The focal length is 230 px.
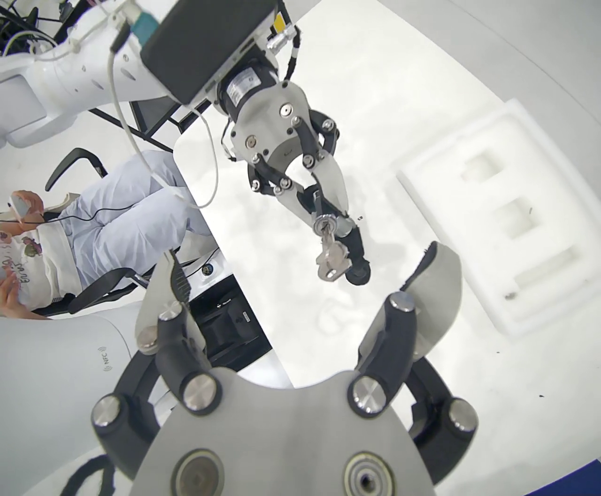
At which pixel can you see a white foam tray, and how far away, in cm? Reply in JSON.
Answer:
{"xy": [516, 210], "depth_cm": 32.3}

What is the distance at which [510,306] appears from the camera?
1.030 ft

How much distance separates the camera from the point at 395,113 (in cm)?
42.0

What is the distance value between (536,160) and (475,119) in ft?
0.401

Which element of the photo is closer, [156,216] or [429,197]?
[429,197]

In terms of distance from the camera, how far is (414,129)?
0.407 meters

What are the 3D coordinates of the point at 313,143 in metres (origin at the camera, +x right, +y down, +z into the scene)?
(0.014, -0.075, 0.177)

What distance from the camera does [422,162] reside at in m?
0.365

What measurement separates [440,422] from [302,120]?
19.2 centimetres

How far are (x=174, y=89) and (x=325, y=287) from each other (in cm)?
38.9

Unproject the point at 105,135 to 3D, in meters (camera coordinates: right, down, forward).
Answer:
(-1.580, -0.854, 1.773)

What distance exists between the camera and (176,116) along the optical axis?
1422mm

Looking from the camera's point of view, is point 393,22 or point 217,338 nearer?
point 393,22

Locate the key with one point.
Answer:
[330, 261]

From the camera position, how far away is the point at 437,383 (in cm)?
7.5

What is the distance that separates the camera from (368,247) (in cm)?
41.9

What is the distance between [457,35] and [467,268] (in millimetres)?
1284

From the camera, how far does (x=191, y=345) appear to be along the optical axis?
0.252ft

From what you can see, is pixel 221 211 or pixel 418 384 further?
pixel 221 211
